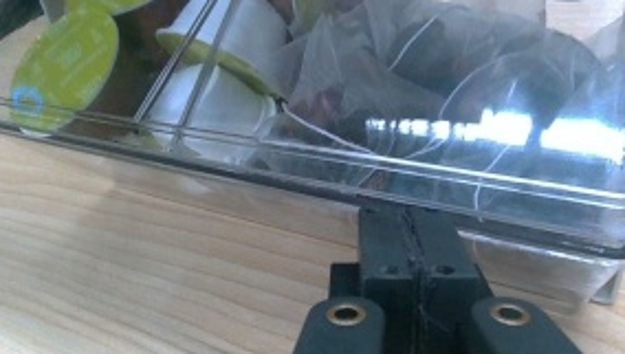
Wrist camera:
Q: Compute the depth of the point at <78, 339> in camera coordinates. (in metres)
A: ~0.208 m.
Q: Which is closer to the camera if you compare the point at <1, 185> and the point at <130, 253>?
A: The point at <130, 253>.
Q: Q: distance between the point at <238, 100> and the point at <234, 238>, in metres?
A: ~0.072 m.
